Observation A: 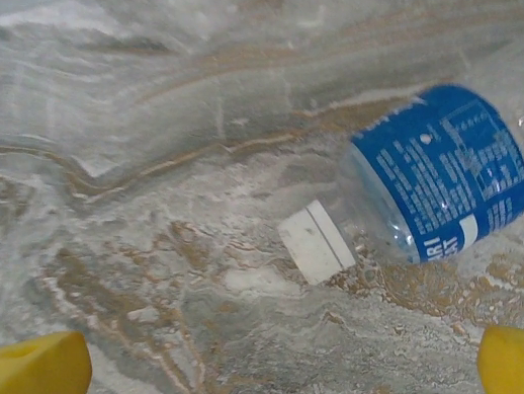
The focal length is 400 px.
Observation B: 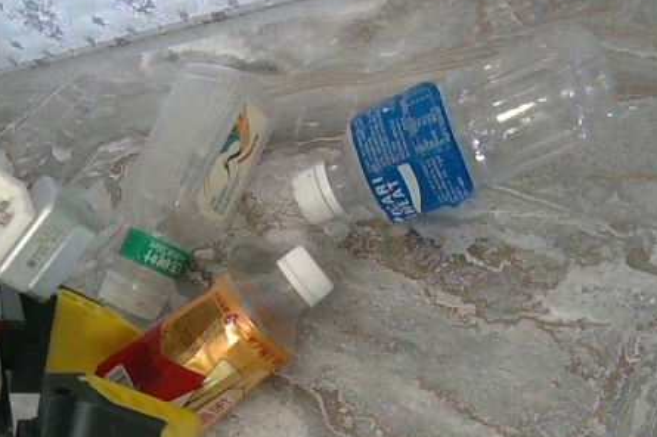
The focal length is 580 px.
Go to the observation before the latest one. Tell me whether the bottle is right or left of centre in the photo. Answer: Right
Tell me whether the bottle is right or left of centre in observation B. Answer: Right
